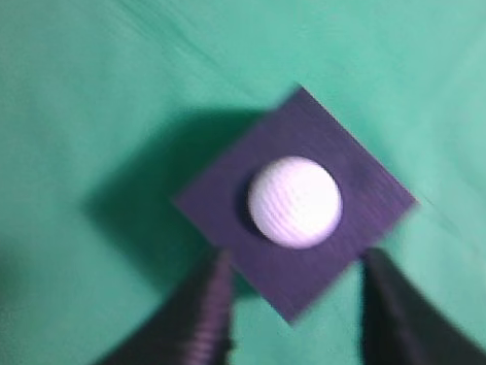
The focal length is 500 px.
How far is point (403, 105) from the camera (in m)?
0.330
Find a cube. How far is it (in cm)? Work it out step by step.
Location: (369, 198)
Opposite edges: (236, 141), (352, 261)
Size in pixels = sqrt((352 - 236)**2 + (261 - 141)**2) = 167 px
Real size ~ 7.8 cm
Distance from the camera = focal length * real size / size in pixels = 500 * 7.8 / 167 = 23.4 cm
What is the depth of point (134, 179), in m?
0.327
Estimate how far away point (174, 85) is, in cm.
33.3
